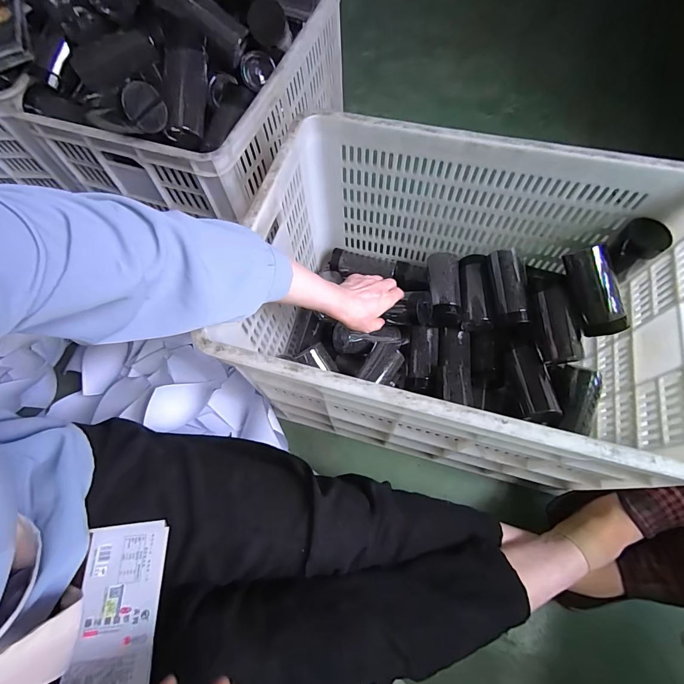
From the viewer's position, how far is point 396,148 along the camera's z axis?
1.826 feet

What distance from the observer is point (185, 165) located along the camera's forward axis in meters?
0.56

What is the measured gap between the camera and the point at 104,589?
1.147 ft

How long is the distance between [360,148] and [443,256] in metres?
0.27

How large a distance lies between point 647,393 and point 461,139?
0.44m

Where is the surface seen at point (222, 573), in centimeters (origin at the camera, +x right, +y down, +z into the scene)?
(-12.4, 24.1, 36.8)

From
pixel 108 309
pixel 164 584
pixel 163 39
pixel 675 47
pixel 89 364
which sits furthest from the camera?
pixel 675 47

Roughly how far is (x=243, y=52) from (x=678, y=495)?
2.996 ft

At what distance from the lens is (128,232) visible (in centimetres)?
26.4

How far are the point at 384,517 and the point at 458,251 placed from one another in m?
0.52

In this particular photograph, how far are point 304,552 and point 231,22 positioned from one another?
2.534 feet

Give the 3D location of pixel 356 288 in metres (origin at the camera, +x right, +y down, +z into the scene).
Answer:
(0.021, -0.081, 0.540)

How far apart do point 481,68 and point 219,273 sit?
47.08 inches

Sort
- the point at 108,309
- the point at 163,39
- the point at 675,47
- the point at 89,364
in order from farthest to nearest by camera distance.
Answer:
1. the point at 675,47
2. the point at 89,364
3. the point at 163,39
4. the point at 108,309

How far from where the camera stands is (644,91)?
4.138 feet

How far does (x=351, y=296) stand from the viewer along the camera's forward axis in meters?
0.53

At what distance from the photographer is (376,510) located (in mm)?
416

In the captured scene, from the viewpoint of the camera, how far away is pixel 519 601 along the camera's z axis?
41.5 centimetres

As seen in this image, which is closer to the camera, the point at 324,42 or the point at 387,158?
the point at 387,158

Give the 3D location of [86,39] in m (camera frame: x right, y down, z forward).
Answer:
(-0.400, -0.473, 0.553)

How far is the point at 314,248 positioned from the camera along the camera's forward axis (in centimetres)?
76.6

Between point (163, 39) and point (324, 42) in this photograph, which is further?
point (324, 42)

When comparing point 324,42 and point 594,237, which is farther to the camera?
point 324,42
